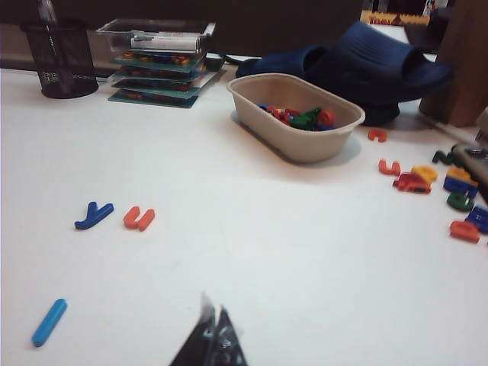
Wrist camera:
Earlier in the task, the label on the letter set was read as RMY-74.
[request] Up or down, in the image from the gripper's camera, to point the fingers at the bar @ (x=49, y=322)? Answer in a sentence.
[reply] In the camera picture, the jaws need to travel toward the bar @ (x=49, y=322) by going down.
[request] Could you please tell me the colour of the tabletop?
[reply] White.
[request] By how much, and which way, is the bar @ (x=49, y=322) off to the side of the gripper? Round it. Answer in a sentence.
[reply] The arm's lateral step to align the jaws with the bar @ (x=49, y=322) is 12 cm to the left.
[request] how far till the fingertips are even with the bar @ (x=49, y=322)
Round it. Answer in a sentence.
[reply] Measured along the approach axis, the fingertips are short of the bar @ (x=49, y=322) by 8 cm.
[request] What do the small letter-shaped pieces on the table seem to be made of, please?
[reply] Plastic, it seems.
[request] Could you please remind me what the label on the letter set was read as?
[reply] RMY-74.
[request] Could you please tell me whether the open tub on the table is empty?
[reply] No, it isn't.
